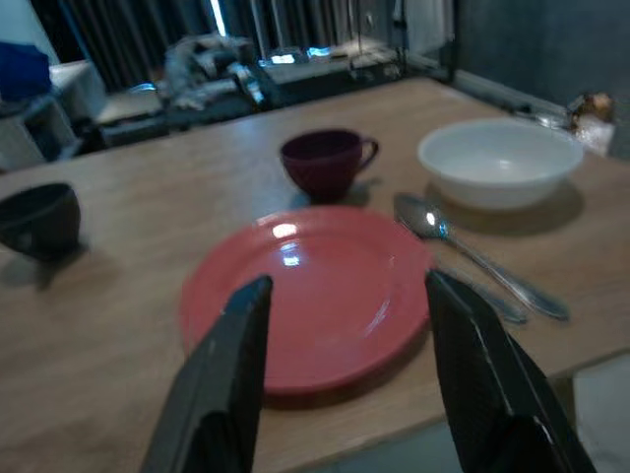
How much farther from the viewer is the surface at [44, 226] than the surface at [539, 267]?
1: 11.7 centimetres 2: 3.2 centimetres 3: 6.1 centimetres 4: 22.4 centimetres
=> 1
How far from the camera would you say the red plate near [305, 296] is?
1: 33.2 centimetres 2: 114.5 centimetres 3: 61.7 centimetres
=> 1
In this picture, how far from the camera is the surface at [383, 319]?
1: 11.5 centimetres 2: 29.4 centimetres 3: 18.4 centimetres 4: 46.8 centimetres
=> 2
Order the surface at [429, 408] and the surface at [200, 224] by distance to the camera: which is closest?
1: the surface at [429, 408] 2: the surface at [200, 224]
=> 1
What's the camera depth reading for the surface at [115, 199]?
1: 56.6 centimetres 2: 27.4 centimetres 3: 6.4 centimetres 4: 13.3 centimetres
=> 1
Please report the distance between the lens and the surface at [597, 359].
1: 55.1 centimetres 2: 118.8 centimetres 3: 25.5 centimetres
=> 3
